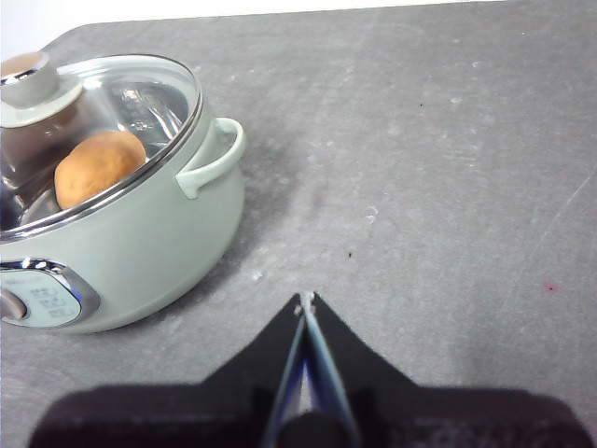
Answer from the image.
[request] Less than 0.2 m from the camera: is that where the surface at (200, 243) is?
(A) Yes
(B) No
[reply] (B) No
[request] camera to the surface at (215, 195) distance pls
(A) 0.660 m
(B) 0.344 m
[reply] (B) 0.344 m
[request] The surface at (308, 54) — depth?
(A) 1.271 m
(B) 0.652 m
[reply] (B) 0.652 m
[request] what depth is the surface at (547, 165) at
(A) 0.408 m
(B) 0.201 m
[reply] (A) 0.408 m
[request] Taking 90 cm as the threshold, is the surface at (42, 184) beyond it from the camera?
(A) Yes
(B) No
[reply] (B) No
